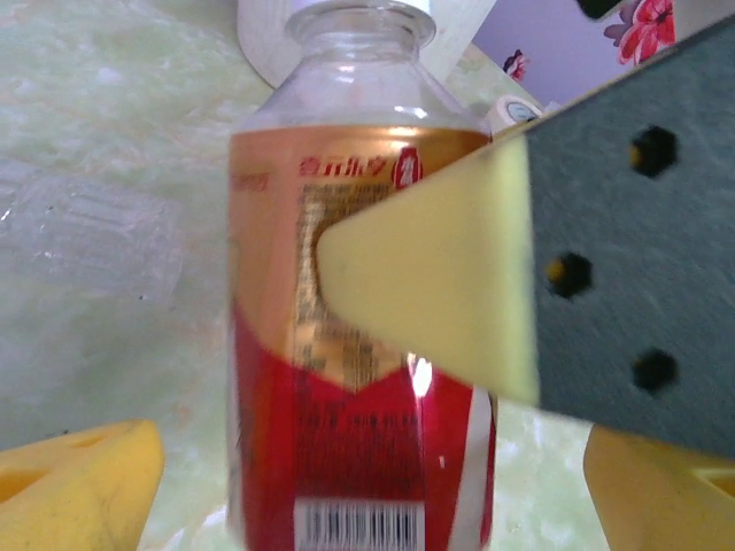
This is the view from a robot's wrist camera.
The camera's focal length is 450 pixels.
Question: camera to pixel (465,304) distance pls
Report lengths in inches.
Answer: 2.4 in

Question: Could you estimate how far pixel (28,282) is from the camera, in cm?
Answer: 26.0 cm

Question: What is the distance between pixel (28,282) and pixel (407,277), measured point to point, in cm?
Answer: 28.0 cm

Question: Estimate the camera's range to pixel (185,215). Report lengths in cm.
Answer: 32.0 cm

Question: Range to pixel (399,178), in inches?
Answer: 3.0 in

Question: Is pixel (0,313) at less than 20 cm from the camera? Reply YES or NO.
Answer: NO

